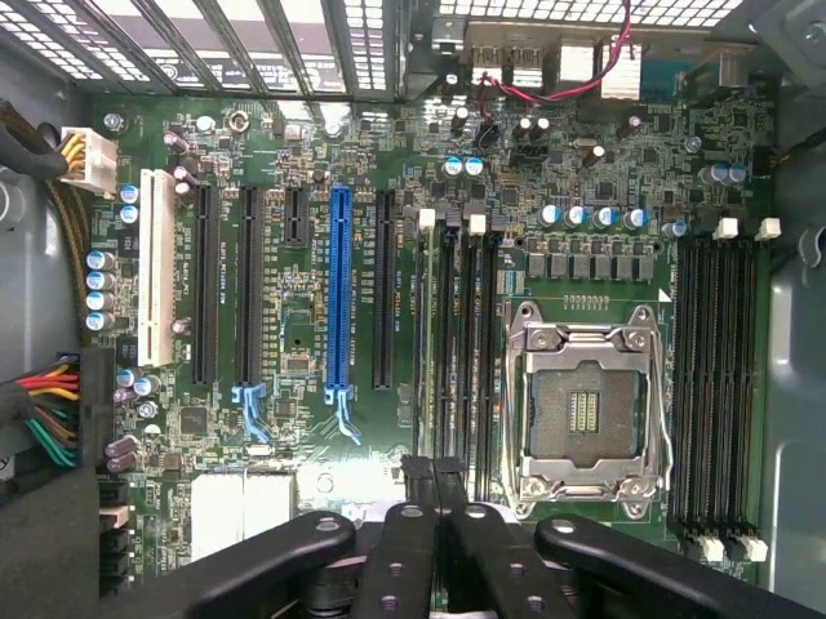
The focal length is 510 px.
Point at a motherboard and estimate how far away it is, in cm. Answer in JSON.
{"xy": [340, 293], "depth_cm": 23.3}
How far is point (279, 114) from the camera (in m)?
0.235
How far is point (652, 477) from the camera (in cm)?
24.1
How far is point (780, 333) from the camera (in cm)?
24.2
